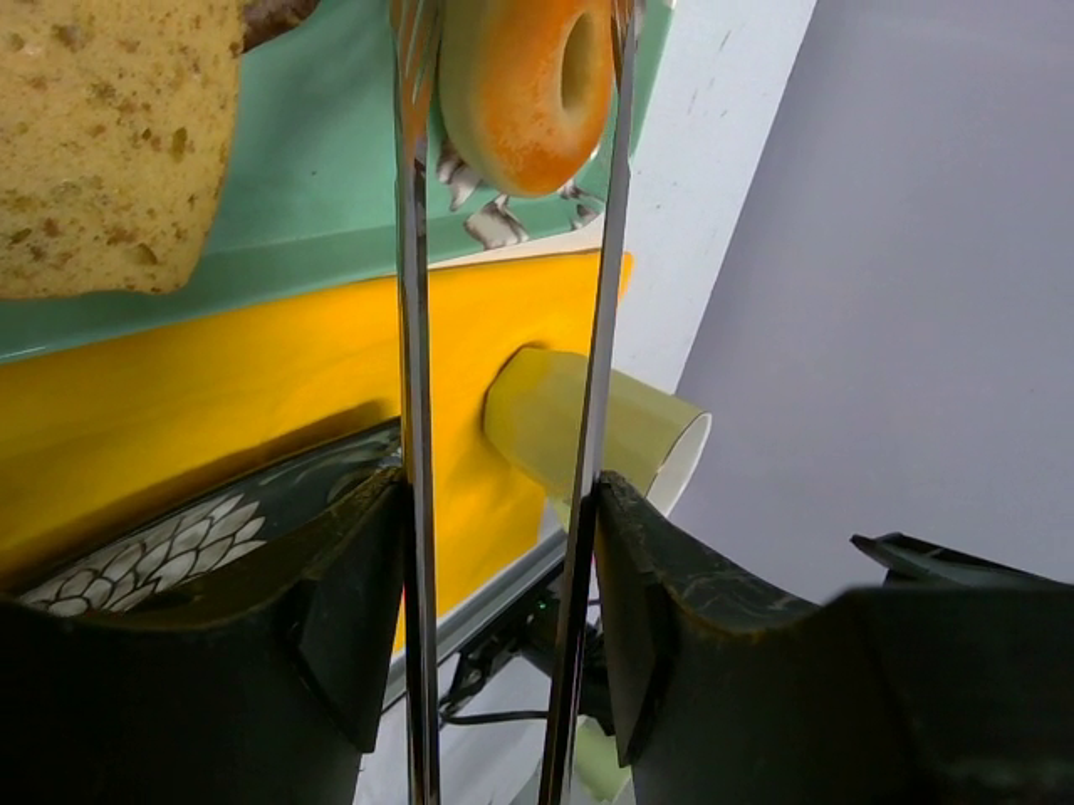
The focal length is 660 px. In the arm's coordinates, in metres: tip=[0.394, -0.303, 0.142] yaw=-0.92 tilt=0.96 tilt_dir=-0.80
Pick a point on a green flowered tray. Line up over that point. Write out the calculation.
Green flowered tray: at (304, 225)
Going straight down, the gripper lands at: (204, 312)
Error right in the picture ≈ 0.047 m
Error up in the picture ≈ 0.003 m
Picture right, in the arm's axes = (cos(yaw), sin(yaw)) = (cos(-0.92), sin(-0.92)) = (0.606, -0.796)
Picture up, in the arm's axes = (-sin(yaw), cos(yaw)) = (0.796, 0.606)
Move = error right × picture right + error up × picture up = 0.047 × (0.606, -0.796) + 0.003 × (0.796, 0.606) = (0.031, -0.036) m
Goal = tip + move = (0.394, -0.303) + (0.031, -0.036) = (0.425, -0.339) m
Length of the move = √(0.031² + (-0.036)²) = 0.048 m
Lined up already (within 0.02 m)? 0.048 ≥ 0.02, so no
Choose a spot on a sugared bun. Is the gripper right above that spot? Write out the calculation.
Sugared bun: at (524, 62)
Going straight down, the gripper lands at: (204, 312)
Error right in the picture ≈ 0.120 m
Error up in the picture ≈ 0.043 m
Picture right, in the arm's axes = (cos(yaw), sin(yaw)) = (cos(-0.92), sin(-0.92)) = (0.606, -0.796)
Picture up, in the arm's axes = (-sin(yaw), cos(yaw)) = (0.796, 0.606)
Move = error right × picture right + error up × picture up = 0.120 × (0.606, -0.796) + 0.043 × (0.796, 0.606) = (0.107, -0.069) m
Goal = tip + move = (0.394, -0.303) + (0.107, -0.069) = (0.501, -0.372) m
Length of the move = √(0.107² + (-0.069)²) = 0.127 m
Lined up (within 0.02 m)? 0.127 ≥ 0.02, so no
